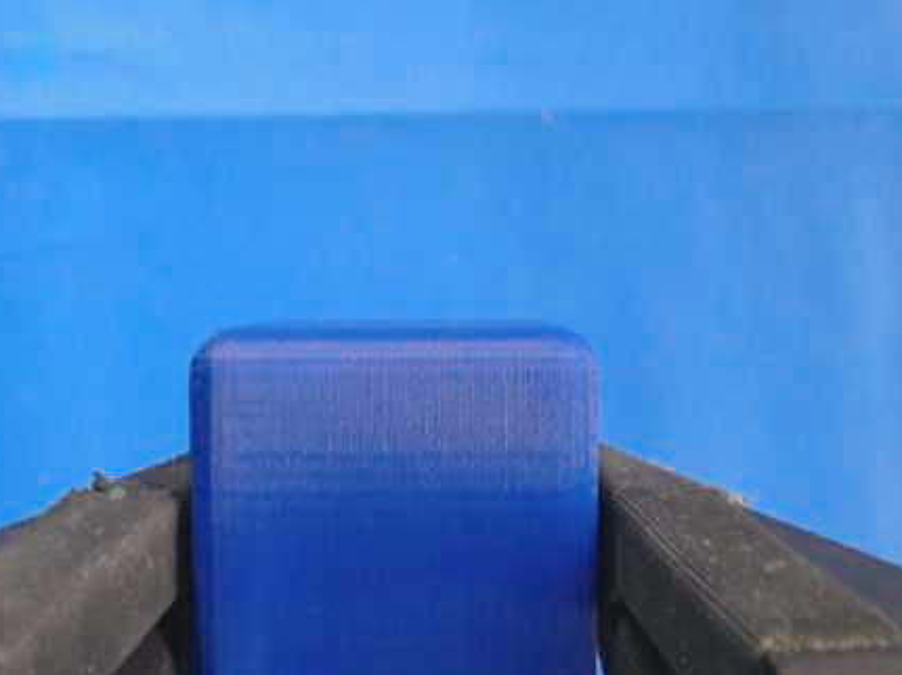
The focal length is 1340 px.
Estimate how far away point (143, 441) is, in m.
0.360
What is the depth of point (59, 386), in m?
0.360
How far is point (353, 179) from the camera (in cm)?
36.1
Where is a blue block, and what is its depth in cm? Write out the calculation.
Location: (395, 523)
Opposite edges: (191, 525), (598, 525)
Span in the image = 598 - 191 = 407 px
True span ≈ 4.2 cm
Depth = focal length · true span / span in the image = 1340 · 4.2 / 407 = 13.8 cm
